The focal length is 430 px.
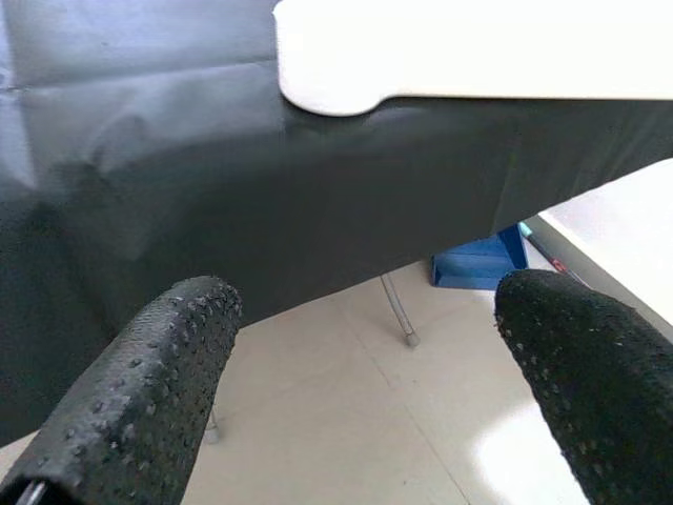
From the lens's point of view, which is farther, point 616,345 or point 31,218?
point 31,218

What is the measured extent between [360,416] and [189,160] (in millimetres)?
746

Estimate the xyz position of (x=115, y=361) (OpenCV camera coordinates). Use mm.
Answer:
(-33, 16, 63)

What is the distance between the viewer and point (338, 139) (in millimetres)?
232

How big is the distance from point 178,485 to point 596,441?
0.066 m

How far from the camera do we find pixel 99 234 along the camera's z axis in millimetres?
200

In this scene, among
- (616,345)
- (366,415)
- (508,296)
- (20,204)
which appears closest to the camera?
(616,345)

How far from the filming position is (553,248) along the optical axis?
1147 millimetres

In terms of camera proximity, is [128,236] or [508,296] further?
[128,236]

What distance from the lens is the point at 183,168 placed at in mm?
206

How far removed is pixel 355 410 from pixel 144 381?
84.8 centimetres

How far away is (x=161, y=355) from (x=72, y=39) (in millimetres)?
283

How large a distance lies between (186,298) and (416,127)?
20.1 cm

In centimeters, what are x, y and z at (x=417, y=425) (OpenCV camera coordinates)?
(15.5, 34.3, 84.7)

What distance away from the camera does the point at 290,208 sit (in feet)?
0.799

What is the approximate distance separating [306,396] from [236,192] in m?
0.717

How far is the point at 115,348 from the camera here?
0.214ft

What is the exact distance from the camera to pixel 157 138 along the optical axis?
20.9 cm

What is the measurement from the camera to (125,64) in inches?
9.88

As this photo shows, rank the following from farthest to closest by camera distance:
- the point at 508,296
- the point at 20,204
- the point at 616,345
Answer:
1. the point at 20,204
2. the point at 508,296
3. the point at 616,345

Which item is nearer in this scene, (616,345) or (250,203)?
(616,345)

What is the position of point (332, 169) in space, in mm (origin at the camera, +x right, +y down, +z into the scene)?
(-4, -45, 239)

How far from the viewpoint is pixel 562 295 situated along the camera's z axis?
0.081m
